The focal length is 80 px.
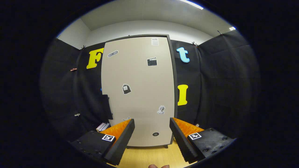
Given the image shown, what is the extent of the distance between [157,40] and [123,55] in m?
0.178

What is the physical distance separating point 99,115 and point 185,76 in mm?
1319

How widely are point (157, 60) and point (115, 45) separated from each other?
226 mm

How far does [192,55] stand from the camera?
3.339 feet

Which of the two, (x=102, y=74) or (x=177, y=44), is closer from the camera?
(x=102, y=74)

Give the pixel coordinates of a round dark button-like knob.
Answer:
[155,134]

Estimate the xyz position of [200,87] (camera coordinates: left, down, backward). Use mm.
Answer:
(-775, 10, -1047)

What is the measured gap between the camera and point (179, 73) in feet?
3.260

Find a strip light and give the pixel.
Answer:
[190,2]

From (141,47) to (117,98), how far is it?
10.99 inches

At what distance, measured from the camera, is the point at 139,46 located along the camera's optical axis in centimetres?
29.7

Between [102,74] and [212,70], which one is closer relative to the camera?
[102,74]

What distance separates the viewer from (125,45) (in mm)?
293

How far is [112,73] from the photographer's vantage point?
0.299 metres

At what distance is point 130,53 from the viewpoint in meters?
0.297

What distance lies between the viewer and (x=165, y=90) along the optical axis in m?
0.310

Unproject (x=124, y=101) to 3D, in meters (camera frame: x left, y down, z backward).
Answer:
(0.114, 0.069, -0.307)

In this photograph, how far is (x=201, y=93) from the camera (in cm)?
105.0

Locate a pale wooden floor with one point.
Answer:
(149, 156)
